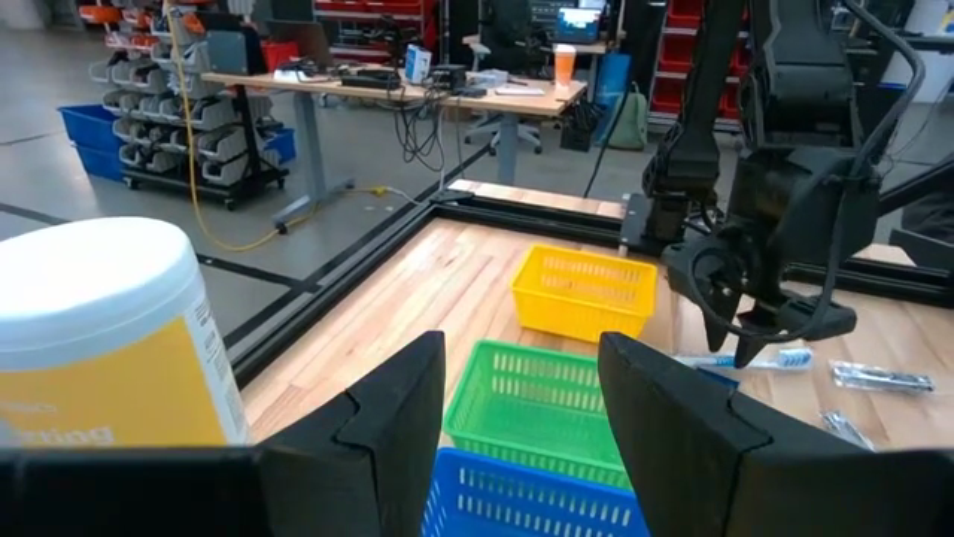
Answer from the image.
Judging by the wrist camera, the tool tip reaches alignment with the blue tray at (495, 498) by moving down.
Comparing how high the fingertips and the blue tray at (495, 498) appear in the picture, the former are higher.
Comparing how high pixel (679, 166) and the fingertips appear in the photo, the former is higher.
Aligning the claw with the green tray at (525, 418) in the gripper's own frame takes 1.1in to the right and 8.5in down.
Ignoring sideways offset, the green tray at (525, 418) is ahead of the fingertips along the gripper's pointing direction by 10.5in.
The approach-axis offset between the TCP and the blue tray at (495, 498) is 6.6in.
